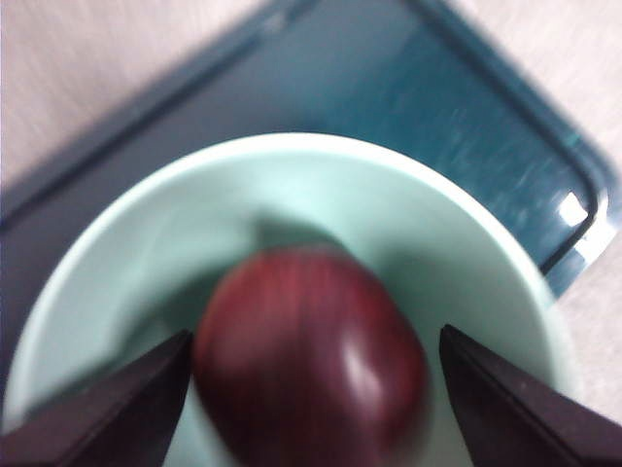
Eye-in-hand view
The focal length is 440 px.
The estimated depth of the plum from the camera is 96 mm.
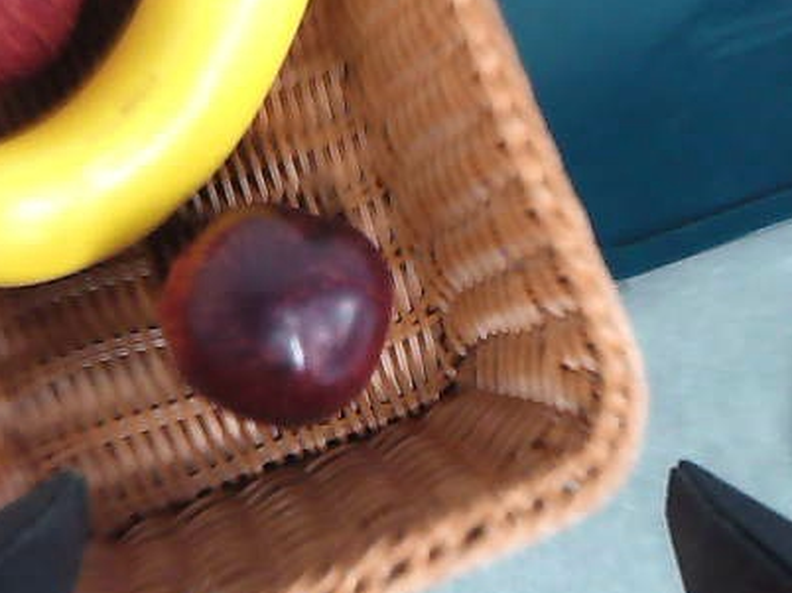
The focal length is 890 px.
The estimated depth of the banana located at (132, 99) from the camera is 235 mm.
